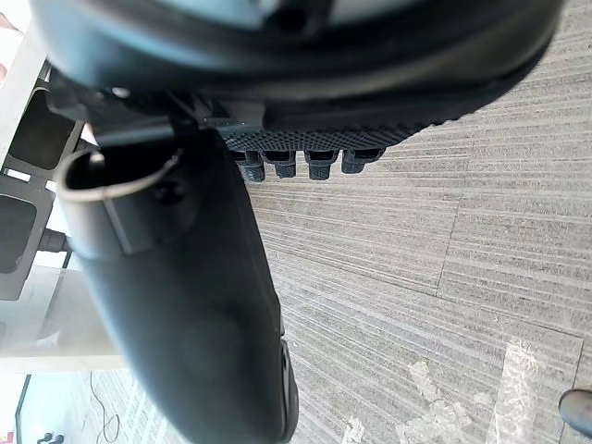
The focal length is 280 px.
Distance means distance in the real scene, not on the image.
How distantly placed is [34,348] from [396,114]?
1273mm

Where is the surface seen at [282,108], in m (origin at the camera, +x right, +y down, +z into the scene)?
(-0.003, -0.022, 0.054)

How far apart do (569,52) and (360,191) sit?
1.754ft

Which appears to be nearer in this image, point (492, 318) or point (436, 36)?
point (436, 36)

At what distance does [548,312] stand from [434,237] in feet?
0.797

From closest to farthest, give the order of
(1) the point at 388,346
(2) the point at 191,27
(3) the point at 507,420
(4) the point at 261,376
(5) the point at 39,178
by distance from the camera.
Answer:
1. (2) the point at 191,27
2. (4) the point at 261,376
3. (3) the point at 507,420
4. (1) the point at 388,346
5. (5) the point at 39,178

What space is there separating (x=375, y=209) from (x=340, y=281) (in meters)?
0.227

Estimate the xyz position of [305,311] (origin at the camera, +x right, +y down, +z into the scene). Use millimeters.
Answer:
(20, 265, 856)

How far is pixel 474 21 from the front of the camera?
0.045 m

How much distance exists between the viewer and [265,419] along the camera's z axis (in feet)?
0.218

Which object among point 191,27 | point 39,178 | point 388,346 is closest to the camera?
point 191,27

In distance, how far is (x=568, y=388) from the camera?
1.440 ft

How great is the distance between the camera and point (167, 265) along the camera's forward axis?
50 millimetres

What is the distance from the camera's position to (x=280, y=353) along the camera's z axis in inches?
2.87

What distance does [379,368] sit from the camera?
0.659 m

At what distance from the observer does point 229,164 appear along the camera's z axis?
0.201 feet

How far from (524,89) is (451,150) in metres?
0.184

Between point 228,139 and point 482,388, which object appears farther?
point 482,388

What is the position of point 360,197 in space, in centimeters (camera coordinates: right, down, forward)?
(18.3, -8.1, 83.4)

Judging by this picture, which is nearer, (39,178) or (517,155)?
(517,155)

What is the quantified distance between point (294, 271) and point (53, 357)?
810 mm

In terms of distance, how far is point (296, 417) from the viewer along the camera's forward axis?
89 millimetres

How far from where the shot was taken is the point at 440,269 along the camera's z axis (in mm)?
627
